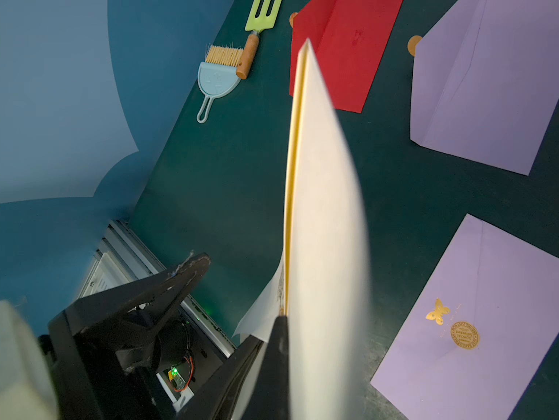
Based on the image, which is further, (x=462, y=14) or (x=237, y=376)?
(x=462, y=14)

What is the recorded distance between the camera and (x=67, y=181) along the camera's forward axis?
0.47 m

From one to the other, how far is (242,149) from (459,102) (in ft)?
1.09

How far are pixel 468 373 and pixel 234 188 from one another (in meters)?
0.39

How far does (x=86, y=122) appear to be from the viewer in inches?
17.61

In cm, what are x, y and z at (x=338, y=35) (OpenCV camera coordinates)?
(10.0, -27.3, 39.2)

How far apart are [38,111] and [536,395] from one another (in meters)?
0.73

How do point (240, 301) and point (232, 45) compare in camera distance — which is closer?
point (240, 301)

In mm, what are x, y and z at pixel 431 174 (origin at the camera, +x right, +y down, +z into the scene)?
(195, -43, 309)

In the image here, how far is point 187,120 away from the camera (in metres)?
0.53

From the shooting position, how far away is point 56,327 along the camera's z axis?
0.14m

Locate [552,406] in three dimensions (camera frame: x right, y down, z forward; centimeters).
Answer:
(25.7, 17.2, 24.2)

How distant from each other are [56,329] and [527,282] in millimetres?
396

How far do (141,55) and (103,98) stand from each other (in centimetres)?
10.5

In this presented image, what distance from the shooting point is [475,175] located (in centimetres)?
28.9

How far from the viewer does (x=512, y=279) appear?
263 millimetres

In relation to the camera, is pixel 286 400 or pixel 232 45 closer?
pixel 286 400

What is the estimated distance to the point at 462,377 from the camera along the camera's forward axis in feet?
0.89

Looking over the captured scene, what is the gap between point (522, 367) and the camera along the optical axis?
0.25 meters

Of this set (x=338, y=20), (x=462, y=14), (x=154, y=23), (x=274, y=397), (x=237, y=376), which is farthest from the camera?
(x=154, y=23)

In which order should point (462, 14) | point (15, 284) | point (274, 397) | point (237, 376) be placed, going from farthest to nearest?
point (15, 284) → point (462, 14) → point (237, 376) → point (274, 397)

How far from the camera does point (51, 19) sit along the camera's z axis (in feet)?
1.16

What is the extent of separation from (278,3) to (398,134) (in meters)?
0.35
